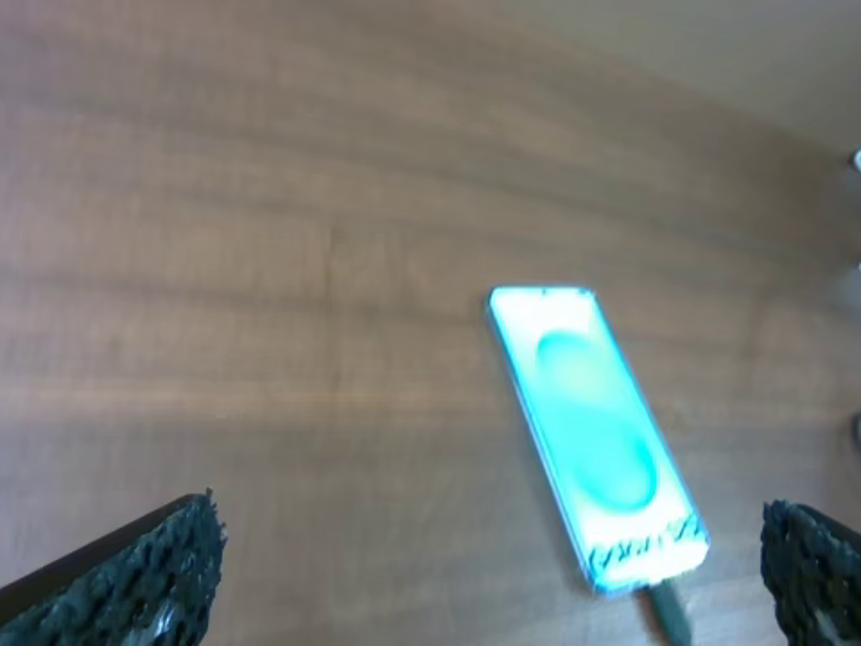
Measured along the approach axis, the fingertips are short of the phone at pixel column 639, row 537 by 4.4 in.
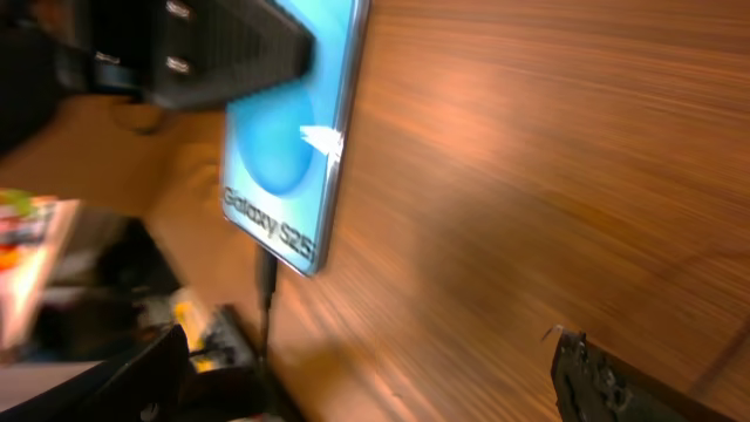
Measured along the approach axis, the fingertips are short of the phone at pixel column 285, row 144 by 2.8 in.
